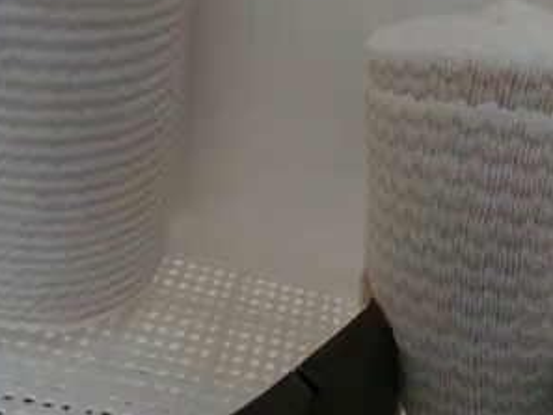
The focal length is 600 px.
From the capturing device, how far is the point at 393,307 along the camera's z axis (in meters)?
0.09

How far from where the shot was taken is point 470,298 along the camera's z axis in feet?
0.27

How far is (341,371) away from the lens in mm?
75

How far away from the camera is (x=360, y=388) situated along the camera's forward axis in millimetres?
71

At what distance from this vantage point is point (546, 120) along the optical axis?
7.2 cm

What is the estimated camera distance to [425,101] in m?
0.08

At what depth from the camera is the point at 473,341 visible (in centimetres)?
8.4

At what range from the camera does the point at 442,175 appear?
8.0 centimetres
